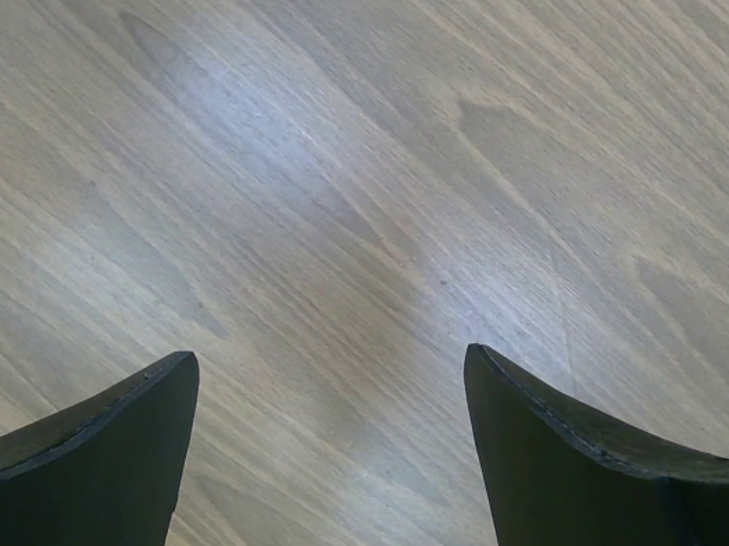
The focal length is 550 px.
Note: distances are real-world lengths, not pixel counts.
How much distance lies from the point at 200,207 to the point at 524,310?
0.511 ft

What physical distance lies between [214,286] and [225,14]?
0.122 metres

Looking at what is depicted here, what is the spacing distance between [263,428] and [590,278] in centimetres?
16.8

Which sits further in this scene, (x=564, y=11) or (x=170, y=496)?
(x=564, y=11)

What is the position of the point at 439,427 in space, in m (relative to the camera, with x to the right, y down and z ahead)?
(0.035, 0.073, 0.259)

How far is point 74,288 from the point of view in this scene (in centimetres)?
25.3

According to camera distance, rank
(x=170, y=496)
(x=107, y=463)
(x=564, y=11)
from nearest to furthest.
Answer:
1. (x=107, y=463)
2. (x=170, y=496)
3. (x=564, y=11)

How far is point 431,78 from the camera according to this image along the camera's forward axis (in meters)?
0.246

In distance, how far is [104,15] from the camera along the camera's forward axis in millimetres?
243

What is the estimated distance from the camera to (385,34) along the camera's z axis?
244 mm

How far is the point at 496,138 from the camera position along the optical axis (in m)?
0.248

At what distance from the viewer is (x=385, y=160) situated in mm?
248

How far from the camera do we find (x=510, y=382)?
113 millimetres

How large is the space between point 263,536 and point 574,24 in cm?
27.8

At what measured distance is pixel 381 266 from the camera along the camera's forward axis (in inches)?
9.94

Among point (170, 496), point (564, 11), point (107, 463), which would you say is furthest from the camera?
point (564, 11)

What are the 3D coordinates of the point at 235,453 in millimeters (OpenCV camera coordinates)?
(-62, 87, 260)

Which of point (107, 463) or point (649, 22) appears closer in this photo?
point (107, 463)

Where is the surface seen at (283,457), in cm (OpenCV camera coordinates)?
(-3.9, 8.9, 26.0)

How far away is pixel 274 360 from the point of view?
256 millimetres

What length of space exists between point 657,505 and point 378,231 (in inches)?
7.86

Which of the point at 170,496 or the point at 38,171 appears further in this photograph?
the point at 38,171

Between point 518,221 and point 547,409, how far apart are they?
16.4cm
